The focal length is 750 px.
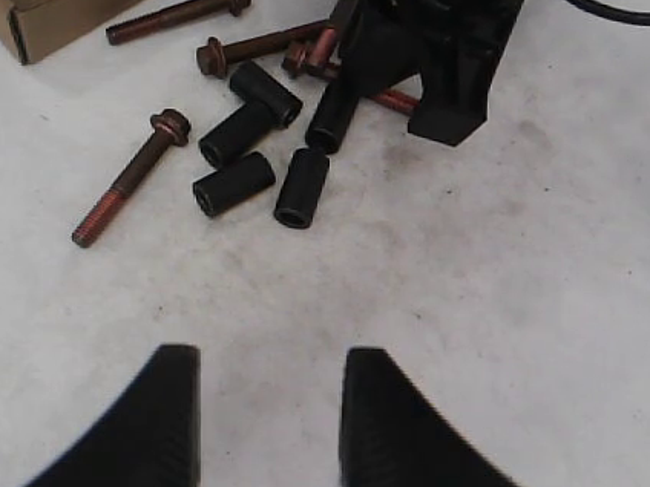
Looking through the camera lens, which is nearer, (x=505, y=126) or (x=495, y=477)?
(x=495, y=477)

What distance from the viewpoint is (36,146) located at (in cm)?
33.0

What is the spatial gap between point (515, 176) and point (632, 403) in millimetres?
112

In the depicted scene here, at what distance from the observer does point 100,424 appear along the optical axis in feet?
0.292

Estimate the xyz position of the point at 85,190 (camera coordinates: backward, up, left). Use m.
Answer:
(-0.327, 0.023, 0.106)

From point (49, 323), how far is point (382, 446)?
0.241 metres

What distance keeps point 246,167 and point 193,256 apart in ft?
0.148

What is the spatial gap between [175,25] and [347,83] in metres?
0.094

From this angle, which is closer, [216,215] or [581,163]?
[216,215]

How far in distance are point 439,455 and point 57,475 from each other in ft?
0.135

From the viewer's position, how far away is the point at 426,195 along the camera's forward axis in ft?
1.186

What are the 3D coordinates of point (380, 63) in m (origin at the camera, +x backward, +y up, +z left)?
(-0.318, 0.076, -0.024)

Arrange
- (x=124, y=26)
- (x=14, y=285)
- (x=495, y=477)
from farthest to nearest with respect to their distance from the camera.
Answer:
(x=124, y=26)
(x=14, y=285)
(x=495, y=477)

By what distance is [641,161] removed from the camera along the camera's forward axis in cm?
39.3

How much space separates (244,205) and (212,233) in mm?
20

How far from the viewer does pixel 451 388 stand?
1.078 ft

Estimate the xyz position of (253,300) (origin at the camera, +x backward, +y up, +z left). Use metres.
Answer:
(-0.324, -0.025, 0.031)

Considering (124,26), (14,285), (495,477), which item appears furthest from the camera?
(124,26)

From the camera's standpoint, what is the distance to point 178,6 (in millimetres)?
361

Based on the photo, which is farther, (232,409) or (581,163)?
(581,163)

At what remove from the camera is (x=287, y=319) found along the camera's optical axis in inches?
12.79

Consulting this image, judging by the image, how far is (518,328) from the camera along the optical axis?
34.5 centimetres

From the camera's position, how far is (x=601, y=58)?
0.414 m
